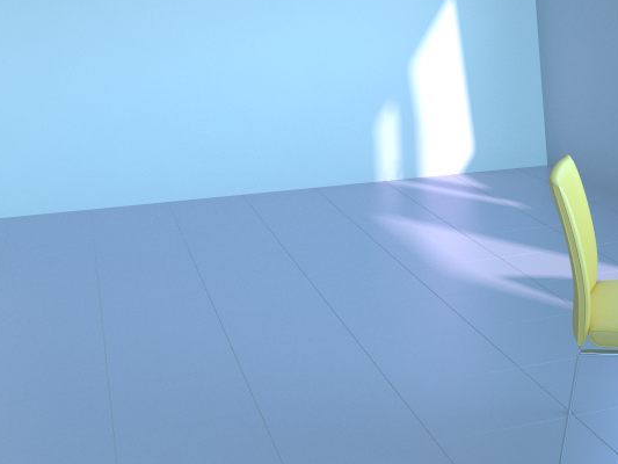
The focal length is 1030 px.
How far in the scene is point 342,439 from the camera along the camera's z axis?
2.69 metres

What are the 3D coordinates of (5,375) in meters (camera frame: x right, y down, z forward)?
(-0.93, 0.44, 3.29)

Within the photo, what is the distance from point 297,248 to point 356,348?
1.21m

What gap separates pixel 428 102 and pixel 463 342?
2568 millimetres

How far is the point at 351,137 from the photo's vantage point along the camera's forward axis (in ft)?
18.2

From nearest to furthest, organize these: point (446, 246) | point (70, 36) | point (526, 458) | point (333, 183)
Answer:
point (526, 458), point (446, 246), point (70, 36), point (333, 183)

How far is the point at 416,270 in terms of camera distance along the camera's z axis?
402 centimetres

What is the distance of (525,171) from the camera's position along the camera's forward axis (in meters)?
5.67

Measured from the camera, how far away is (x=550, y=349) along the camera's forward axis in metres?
3.15

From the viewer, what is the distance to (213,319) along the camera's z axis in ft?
12.0

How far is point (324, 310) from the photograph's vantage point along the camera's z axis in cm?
366

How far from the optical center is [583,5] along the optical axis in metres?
5.12

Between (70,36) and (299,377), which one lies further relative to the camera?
(70,36)

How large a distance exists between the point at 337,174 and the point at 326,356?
2.46 meters

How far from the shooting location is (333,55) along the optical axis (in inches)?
215

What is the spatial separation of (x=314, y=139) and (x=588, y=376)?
2.85 m

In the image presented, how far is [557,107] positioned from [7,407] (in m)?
3.56

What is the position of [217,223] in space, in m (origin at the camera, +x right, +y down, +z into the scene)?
(-0.43, -0.04, 4.96)

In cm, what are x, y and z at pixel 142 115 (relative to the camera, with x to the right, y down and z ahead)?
(-85, -60, 534)

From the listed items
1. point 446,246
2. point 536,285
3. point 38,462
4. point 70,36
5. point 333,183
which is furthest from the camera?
point 333,183

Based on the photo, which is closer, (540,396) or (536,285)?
(540,396)

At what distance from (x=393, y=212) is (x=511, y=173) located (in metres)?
1.02
